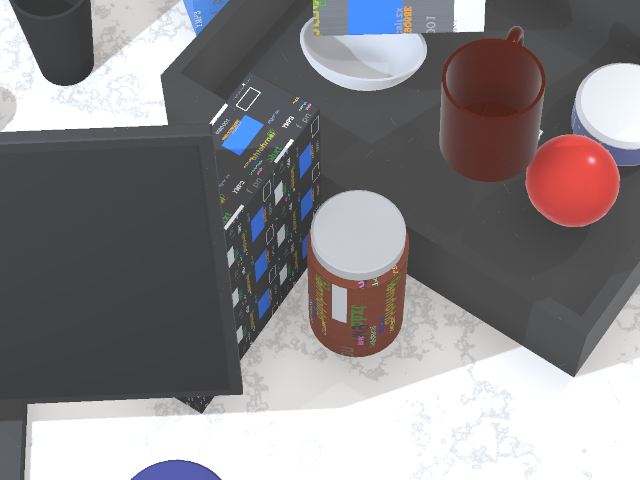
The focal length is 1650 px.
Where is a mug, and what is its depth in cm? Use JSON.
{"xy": [491, 92], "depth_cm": 132.8}
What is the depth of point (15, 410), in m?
1.262
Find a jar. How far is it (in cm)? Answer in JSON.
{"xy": [357, 273], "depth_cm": 117.0}
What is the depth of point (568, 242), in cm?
133.7
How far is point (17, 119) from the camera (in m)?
1.402
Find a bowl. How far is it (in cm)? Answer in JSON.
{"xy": [364, 57], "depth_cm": 138.0}
